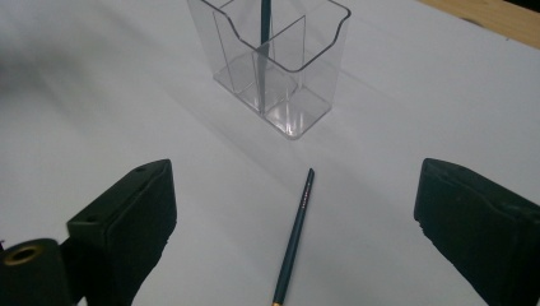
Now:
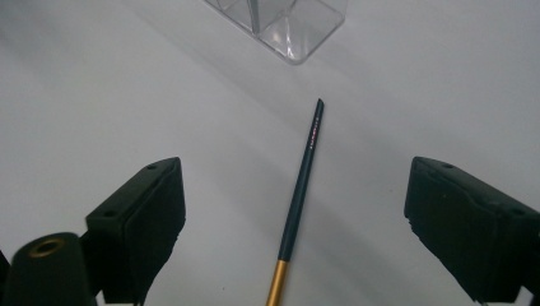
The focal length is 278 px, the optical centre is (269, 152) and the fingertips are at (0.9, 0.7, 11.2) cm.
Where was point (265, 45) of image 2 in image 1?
[269, 123]
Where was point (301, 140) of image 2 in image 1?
[294, 201]
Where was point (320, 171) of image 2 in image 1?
[310, 227]
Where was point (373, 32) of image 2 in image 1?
[354, 118]
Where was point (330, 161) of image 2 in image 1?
[319, 219]
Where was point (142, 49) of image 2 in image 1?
[167, 118]
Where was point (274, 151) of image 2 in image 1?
[272, 208]
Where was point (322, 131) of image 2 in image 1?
[313, 195]
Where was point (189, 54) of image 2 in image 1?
[206, 125]
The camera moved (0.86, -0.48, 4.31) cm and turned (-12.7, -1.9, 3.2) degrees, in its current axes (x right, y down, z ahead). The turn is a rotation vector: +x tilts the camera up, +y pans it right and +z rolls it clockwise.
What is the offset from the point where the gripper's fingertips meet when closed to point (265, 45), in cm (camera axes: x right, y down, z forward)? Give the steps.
In image 1: (269, 123)
Lens distortion: small
Without the rotation = (269, 123) rotated by (12.7, 1.9, -3.2) degrees = (275, 58)
Parallax in y = 58 - 45 = 13 px
Pixels from centre = 58 - 152 = -94 px
Depth = (focal length · move down - pixels from centre · move ahead) / parallax = (278 · (-0.48) - (-94) · 4.31) / 13 = (-133.44 - (-405.14)) / 13 = 271.7 / 13 = 20.9 cm
Right of the camera = (x - centre x) · depth / focal length = (265 - 269) · 20.9 / 278 = -0.3 cm
Down from the camera = (y - centre y) · depth / focal length = (45 - 152) · 20.9 / 278 = -8.0 cm
From the fingertips = (right, down, depth) - fingertips = (-0.3, -8.0, 20.9) - (0.9, 0.7, 11.2) = (-1.2, -8.7, 9.7) cm
Between the fingers? no
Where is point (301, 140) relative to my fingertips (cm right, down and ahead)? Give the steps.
In image 1: (294, 201)
Lens distortion: small
Without the rotation = (294, 201) rotated by (12.7, 1.9, -3.2) degrees = (304, 137)
Parallax in x = 304 - 301 = 3 px, too small to triangulate
Depth by eye ≈ 19.1 cm
Right of the camera = (x - centre x) · depth / focal length = (301 - 269) · 19.1 / 278 = 2.2 cm
Down from the camera = (y - centre y) · depth / focal length = (140 - 152) · 19.1 / 278 = -0.8 cm
From the fingertips = (right, down, depth) - fingertips = (2.2, -0.8, 19.1) - (0.9, 0.7, 11.2) = (1.3, -1.5, 7.9) cm
Between the fingers? no
